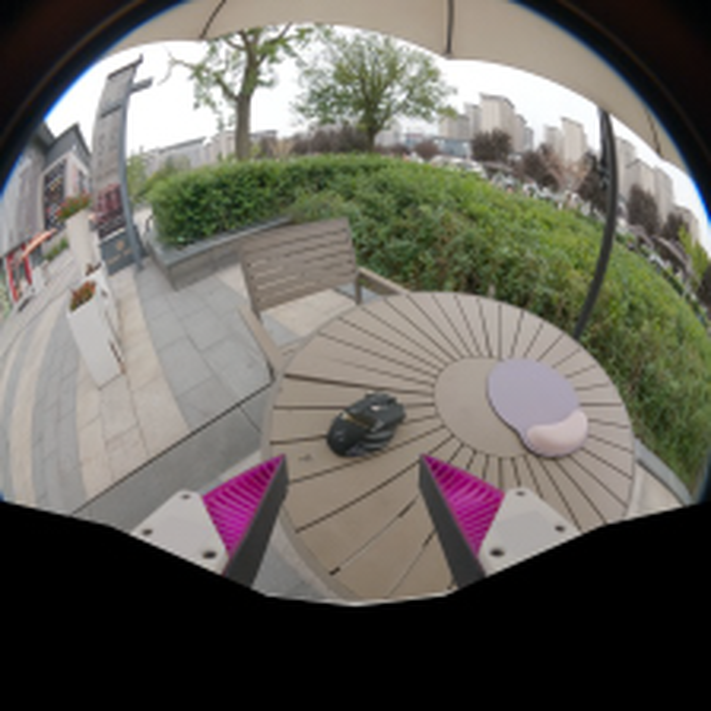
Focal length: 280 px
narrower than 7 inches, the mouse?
Yep.
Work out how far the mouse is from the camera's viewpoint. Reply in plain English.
Relative to the camera, the mouse sits at a depth of 15.4 inches.
